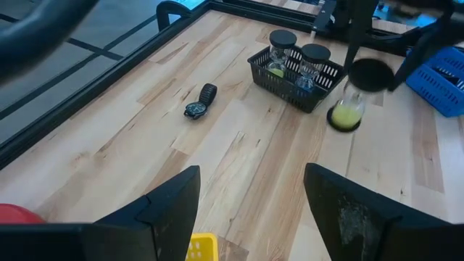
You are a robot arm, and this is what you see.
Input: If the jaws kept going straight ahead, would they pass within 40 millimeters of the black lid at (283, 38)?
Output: No
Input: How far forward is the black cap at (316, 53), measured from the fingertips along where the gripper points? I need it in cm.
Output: The black cap at (316, 53): 29.2 centimeters.
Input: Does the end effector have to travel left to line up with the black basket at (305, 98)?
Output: No
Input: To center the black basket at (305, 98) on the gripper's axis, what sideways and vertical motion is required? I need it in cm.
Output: Move 11.1 centimeters right and 2.7 centimeters down.
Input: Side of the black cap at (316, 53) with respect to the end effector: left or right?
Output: Looks like right.
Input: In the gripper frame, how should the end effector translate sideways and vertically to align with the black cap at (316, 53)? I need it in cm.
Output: The sideways and vertical offset from the gripper's axis to the black cap at (316, 53) is 11.9 centimeters right and 4.7 centimeters up.
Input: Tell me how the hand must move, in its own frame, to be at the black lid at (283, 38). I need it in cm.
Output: The gripper should go 7.2 centimeters right, 7.0 centimeters up and 32.7 centimeters forward.
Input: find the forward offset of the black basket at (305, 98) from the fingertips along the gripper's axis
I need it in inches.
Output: 11.8 inches or so.
